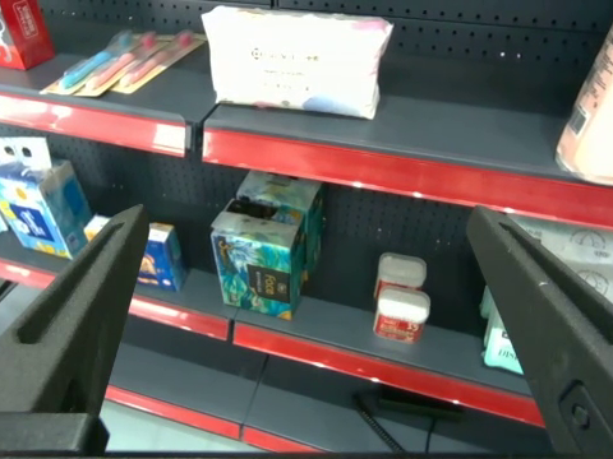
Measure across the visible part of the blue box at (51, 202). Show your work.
Actual size ≈ 16.3 cm
Edge pixels: (9, 224), (81, 188)
Size in the image = √((81 - 9)² + (224 - 188)²) = 80 px
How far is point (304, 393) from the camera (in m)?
0.987
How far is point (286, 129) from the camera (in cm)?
47.0
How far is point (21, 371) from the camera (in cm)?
7.4
